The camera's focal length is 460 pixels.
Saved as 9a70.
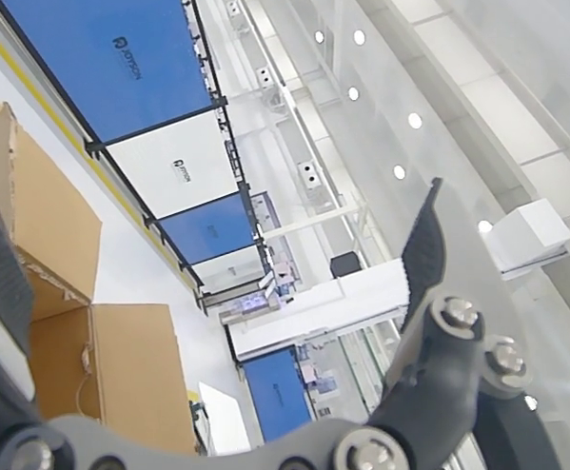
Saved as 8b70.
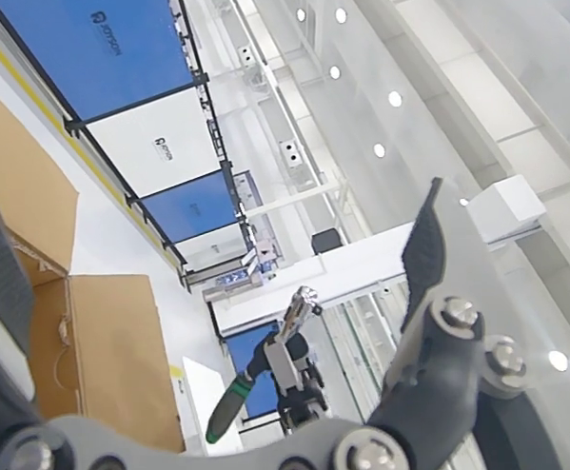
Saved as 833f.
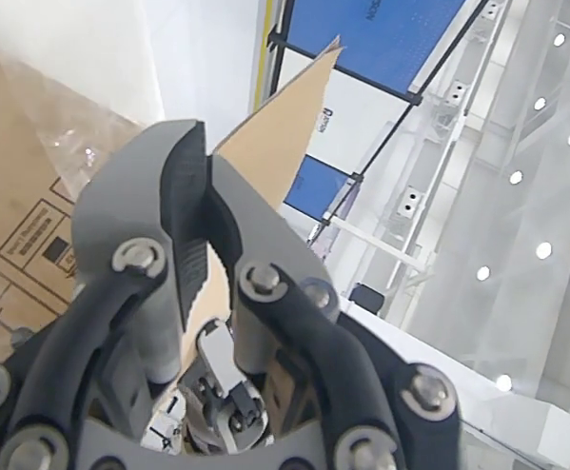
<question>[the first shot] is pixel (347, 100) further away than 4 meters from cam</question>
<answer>yep</answer>
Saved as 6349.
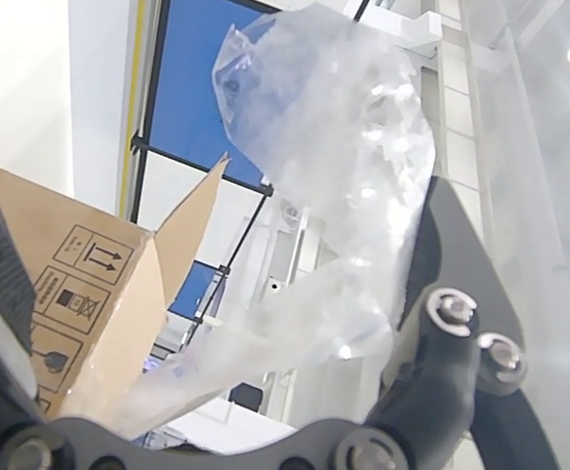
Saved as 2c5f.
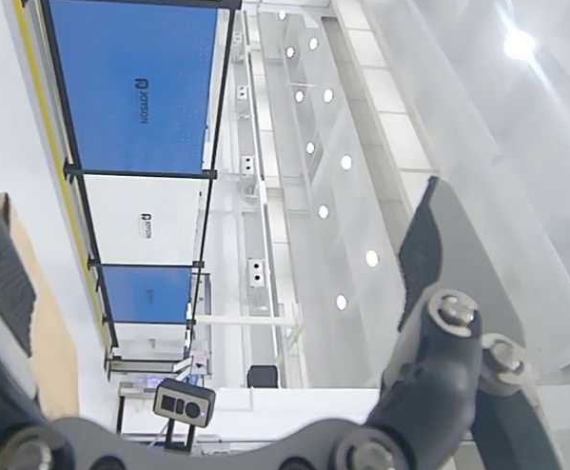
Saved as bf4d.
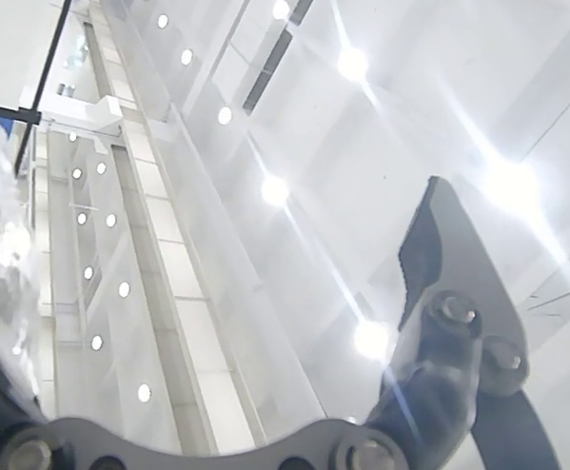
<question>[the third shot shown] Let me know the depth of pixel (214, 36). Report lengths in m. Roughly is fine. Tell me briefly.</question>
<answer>About 2.3 meters from the camera.</answer>
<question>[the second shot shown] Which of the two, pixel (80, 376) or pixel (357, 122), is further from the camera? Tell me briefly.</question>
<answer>Farther: pixel (357, 122)</answer>
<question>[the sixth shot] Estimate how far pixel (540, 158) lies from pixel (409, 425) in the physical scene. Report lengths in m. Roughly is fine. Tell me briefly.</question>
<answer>Approximately 5.0 meters.</answer>
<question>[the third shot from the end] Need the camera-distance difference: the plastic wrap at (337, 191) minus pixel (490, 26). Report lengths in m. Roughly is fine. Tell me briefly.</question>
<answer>Something like -6.5 meters.</answer>
